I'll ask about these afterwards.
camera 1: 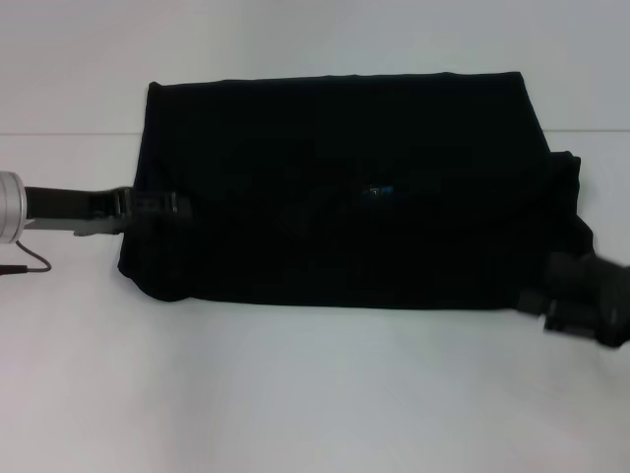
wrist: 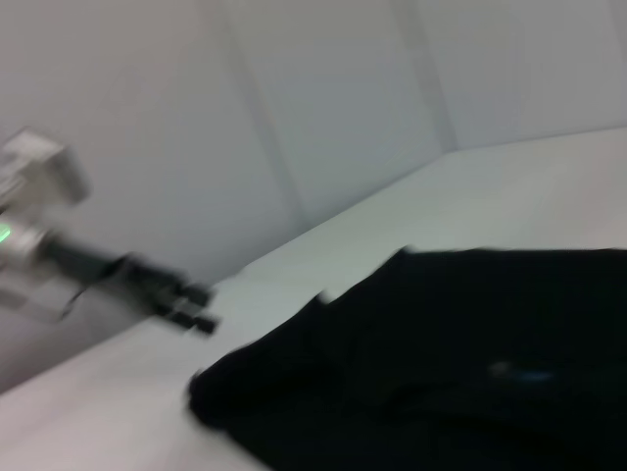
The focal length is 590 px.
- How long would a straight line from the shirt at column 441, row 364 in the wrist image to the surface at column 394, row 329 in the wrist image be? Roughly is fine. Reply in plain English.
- Around 4 in, point to point.
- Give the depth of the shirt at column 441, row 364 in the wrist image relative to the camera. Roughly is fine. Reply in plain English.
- Maybe 19 in.
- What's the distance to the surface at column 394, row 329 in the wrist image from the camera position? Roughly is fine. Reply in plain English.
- 23 in from the camera.
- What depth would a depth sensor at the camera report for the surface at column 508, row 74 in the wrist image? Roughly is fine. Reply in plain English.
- Roughly 42 in.
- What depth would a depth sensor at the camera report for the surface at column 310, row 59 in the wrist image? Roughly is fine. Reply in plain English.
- About 42 in from the camera.
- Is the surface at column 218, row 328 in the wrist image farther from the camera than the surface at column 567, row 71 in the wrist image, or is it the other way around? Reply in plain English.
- I think the surface at column 567, row 71 in the wrist image.
